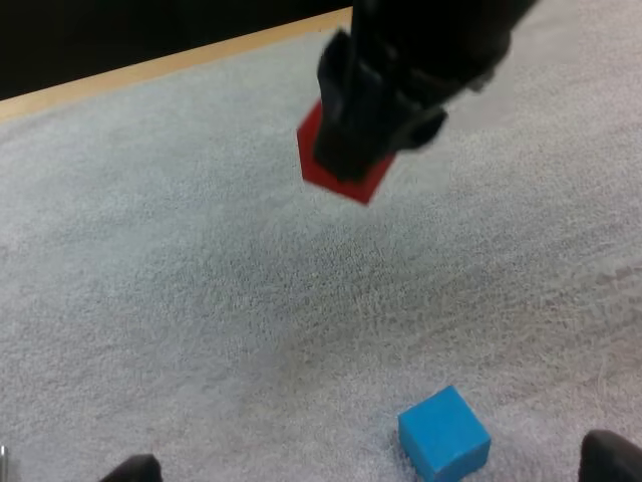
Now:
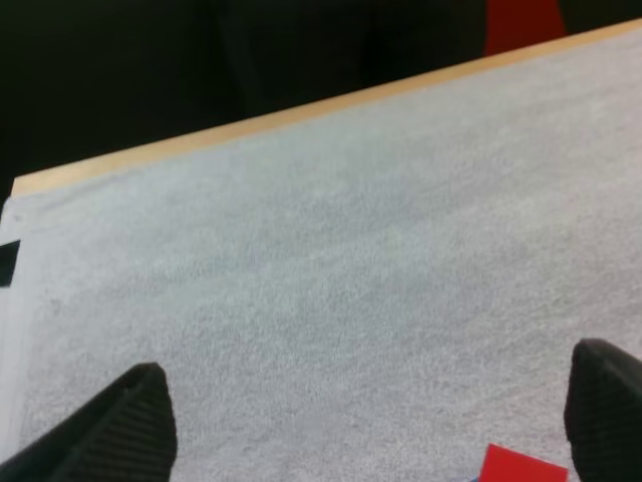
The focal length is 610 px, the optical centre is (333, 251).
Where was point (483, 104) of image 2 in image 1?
out of view
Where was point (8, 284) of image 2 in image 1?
out of view
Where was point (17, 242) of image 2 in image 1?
out of view
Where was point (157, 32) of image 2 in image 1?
out of view
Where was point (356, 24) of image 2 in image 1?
out of view
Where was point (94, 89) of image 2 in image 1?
out of view
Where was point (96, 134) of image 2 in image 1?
out of view
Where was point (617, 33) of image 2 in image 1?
out of view
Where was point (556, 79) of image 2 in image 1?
out of view
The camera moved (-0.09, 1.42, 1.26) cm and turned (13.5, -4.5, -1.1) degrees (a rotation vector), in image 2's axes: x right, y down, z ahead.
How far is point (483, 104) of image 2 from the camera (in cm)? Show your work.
In image 1: out of view, so can't triangulate
Estimated depth ≈ 68.8 cm
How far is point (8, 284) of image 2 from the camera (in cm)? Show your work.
In image 1: out of view, so can't triangulate
Estimated depth ≈ 56.3 cm
